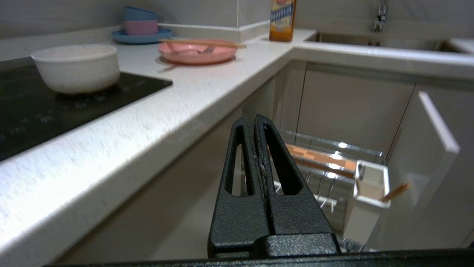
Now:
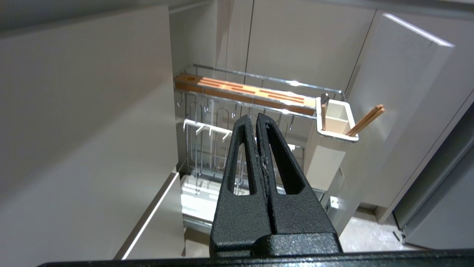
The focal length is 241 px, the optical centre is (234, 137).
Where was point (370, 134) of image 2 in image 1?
[401, 203]
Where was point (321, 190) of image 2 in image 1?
[359, 244]
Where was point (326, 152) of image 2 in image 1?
[362, 212]
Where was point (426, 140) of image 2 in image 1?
out of view
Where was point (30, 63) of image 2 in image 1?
[176, 175]
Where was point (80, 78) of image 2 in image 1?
[192, 173]
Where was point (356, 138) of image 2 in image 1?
[387, 205]
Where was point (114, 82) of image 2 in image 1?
[207, 168]
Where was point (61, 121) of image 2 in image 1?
[182, 199]
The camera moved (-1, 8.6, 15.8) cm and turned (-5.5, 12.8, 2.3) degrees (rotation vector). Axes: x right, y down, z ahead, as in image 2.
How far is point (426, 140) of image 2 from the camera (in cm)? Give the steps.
Same point in image 1: out of view, so can't triangulate
Depth by eye ≈ 74.9 cm
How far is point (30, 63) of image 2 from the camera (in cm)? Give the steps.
Same point in image 1: (176, 175)
Lens distortion: small
Without the rotation = (176, 175) rotated by (5.5, -12.8, -2.3) degrees = (117, 157)
Shift in y = 157 - 63 = 94 px
Pixels from centre = 157 - 137 = 20 px
Depth = (focal length * move down - pixels from centre * move ahead) / shift = (241 * 8.6 - 20 * 15.8) / 94 = (2072.6 - 316) / 94 = 1756.6 / 94 = 18.7 cm
